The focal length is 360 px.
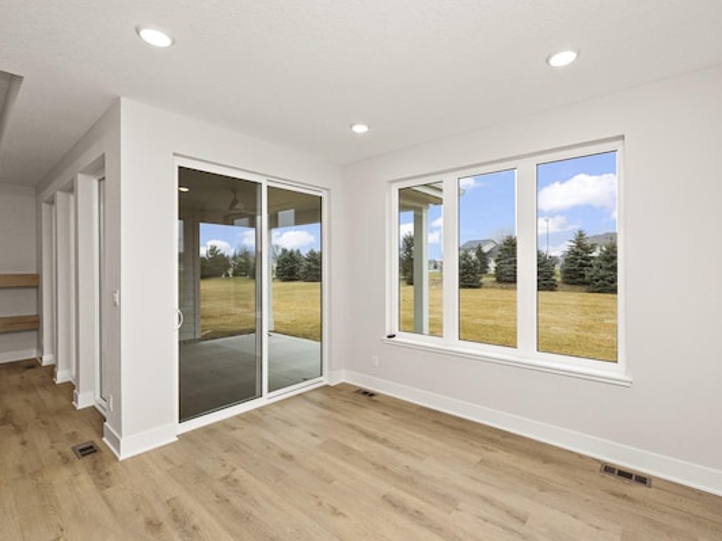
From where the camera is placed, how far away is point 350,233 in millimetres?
4447

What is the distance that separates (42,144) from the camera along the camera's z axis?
3798 mm

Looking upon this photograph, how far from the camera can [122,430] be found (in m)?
2.81

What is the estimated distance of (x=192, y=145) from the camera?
3169mm

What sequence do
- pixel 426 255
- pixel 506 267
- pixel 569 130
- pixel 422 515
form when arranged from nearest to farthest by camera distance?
1. pixel 422 515
2. pixel 569 130
3. pixel 506 267
4. pixel 426 255

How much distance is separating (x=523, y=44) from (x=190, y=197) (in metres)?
2.82

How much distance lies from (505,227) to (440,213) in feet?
2.34

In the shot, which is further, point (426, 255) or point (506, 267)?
point (426, 255)

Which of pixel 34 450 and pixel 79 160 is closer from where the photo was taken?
pixel 34 450

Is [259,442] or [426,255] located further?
[426,255]

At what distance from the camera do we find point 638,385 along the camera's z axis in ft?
7.91

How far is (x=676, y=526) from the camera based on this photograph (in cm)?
189

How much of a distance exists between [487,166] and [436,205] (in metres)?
0.67

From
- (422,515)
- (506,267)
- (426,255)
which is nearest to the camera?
(422,515)

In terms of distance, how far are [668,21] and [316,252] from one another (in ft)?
11.5

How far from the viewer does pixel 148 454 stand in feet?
9.27

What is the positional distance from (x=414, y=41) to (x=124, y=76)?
1916mm

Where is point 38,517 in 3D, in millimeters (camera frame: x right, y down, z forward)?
(-1800, 1384, 2180)

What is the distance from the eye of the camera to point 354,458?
2.70 metres

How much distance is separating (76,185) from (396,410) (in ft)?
12.7

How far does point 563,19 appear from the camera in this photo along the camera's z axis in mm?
1761

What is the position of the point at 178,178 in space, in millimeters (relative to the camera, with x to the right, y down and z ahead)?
(-1549, -793, 3198)

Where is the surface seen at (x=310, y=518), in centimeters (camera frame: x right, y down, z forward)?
(-28, 140, 209)
